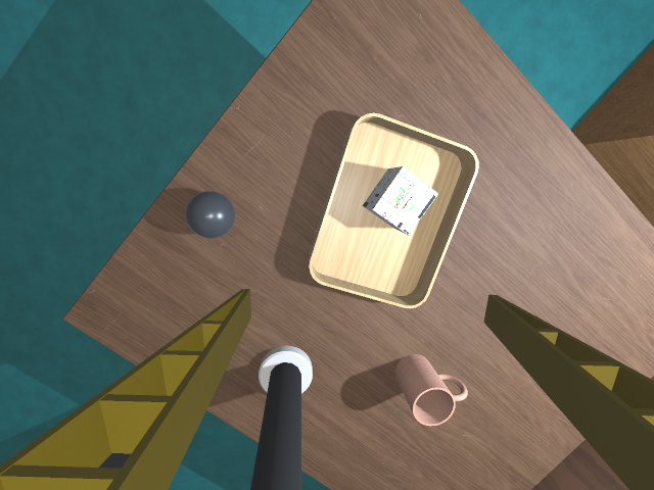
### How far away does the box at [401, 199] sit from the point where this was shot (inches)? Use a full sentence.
The depth of the box at [401, 199] is 16.3 inches.

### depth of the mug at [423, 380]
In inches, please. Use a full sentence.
In camera coordinates, the mug at [423, 380] has a depth of 18.8 inches.

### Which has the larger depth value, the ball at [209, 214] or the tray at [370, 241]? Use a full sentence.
Of the ball at [209, 214] and the tray at [370, 241], the more distant from the viewpoint is the tray.

